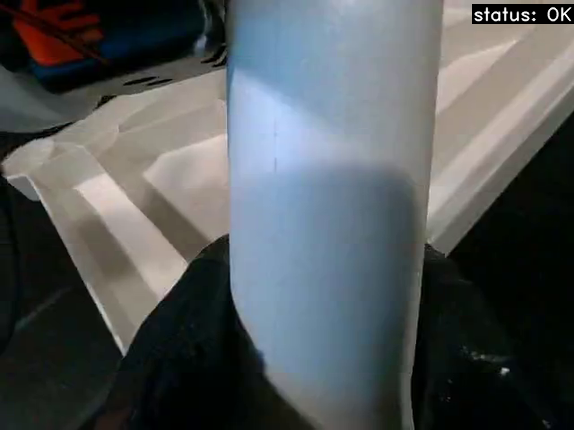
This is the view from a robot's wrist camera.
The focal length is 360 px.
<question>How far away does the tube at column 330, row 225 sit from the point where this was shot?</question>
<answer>6.5cm</answer>
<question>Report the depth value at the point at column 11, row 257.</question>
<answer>32.0cm</answer>
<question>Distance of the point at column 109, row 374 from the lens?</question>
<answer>22.4cm</answer>
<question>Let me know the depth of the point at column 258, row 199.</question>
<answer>6.8cm</answer>
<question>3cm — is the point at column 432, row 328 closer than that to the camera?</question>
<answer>no</answer>
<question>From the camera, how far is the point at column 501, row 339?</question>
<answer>6.1cm</answer>
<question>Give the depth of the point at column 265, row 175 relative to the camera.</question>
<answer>6.7cm</answer>
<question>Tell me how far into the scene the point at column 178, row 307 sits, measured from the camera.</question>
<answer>6.9cm</answer>
